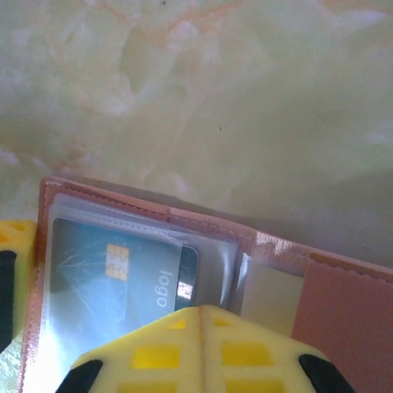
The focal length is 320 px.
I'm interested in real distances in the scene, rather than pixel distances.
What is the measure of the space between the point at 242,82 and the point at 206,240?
47 mm

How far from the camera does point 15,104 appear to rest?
0.130m

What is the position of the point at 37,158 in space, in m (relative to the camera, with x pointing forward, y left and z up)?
(0.127, 0.064, 0.015)

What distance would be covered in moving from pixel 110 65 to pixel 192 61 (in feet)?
0.102

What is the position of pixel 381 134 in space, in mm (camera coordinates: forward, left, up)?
(78, -46, 15)

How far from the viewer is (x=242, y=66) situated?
91 mm

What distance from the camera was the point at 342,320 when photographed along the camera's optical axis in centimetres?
8.3

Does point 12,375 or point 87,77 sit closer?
point 87,77

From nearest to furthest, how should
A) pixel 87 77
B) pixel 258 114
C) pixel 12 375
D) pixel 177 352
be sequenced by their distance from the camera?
pixel 177 352 → pixel 258 114 → pixel 87 77 → pixel 12 375

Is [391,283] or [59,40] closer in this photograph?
[391,283]

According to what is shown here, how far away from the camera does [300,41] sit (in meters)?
0.084

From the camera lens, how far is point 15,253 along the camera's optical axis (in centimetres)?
9.6

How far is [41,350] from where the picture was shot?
12.5 centimetres

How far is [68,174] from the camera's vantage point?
0.121m

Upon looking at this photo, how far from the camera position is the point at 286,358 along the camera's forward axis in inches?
2.46

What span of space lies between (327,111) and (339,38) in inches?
0.72

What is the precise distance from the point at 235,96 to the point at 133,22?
0.044 meters
